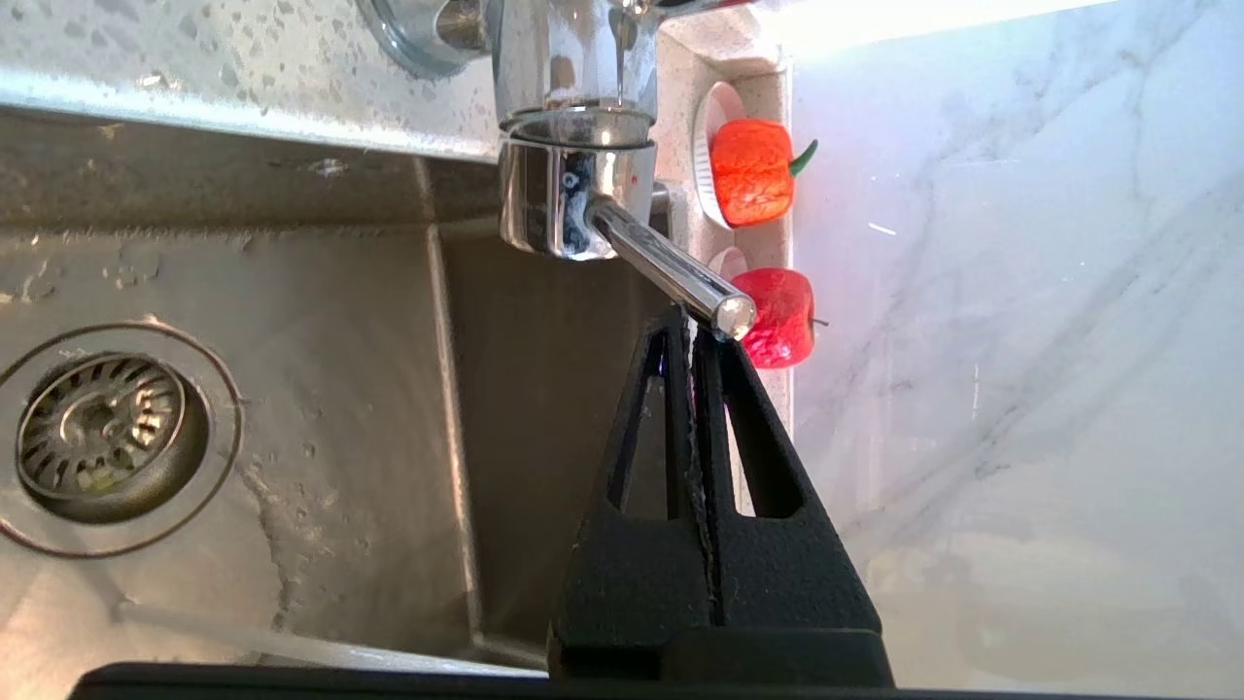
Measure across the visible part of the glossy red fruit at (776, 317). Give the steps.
Real size ≈ 7.6 cm
Opposite edges: (769, 269), (785, 366)
Size in the image = √((785 - 769)² + (366 - 269)²) = 98 px
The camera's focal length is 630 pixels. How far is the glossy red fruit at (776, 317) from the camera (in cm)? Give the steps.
Distance from the camera = focal length × real size / size in the image = 630 × 7.6 / 98 = 48.9 cm
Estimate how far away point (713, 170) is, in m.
0.470
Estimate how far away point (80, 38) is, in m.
0.132
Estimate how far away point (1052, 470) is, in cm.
48.9
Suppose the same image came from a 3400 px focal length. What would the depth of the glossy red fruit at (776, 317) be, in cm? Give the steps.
Distance from the camera = focal length × real size / size in the image = 3400 × 7.6 / 98 = 263.7 cm
